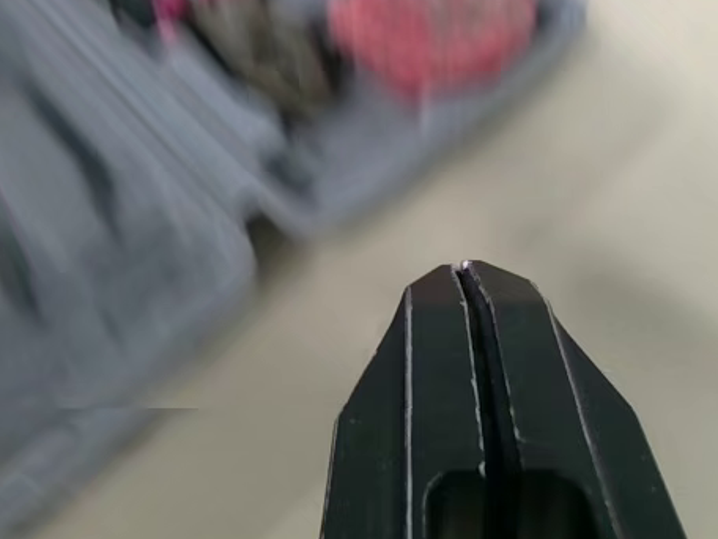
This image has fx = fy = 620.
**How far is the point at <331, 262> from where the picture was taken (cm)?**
17.0 centimeters

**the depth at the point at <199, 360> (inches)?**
6.0 inches

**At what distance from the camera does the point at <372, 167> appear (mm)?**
172 millimeters

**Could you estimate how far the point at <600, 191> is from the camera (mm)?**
177 millimeters

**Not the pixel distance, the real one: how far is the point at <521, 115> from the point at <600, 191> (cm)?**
3.4 centimeters

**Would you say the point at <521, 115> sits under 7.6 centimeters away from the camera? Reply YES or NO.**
NO

